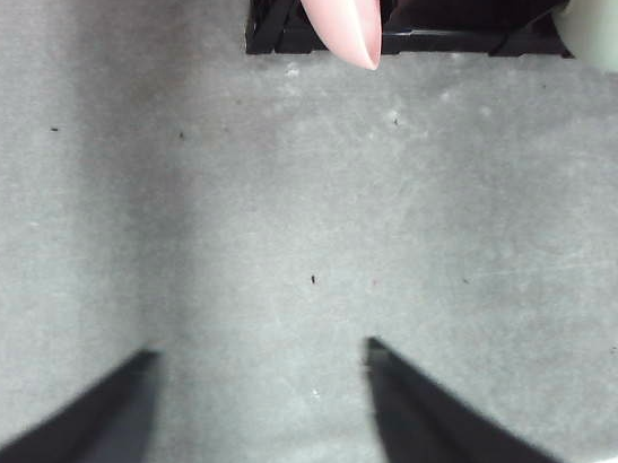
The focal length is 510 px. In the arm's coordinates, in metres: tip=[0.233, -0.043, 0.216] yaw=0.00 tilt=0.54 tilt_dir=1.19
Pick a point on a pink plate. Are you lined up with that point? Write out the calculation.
Pink plate: at (337, 5)
Spot straight below the gripper: (196, 323)
Gap right in the image ≈ 0.043 m
Gap up in the image ≈ 0.134 m
Image right, in the arm's axes = (cos(yaw), sin(yaw)) = (cos(0.00), sin(0.00)) = (1.000, 0.000)
Image up, in the arm's axes = (-sin(yaw), cos(yaw)) = (0.000, 1.000)
Move = gap right * image right + gap up * image up = 0.043 * (1.000, 0.000) + 0.134 * (0.000, 1.000) = (0.043, 0.134) m
New position = tip + move = (0.233, -0.043) + (0.043, 0.134) = (0.276, 0.091) m
Length of the move = sqrt(0.043^2 + 0.134^2) = 0.141 m
Lined up (within 0.02 m)? 0.141 >= 0.02, so no
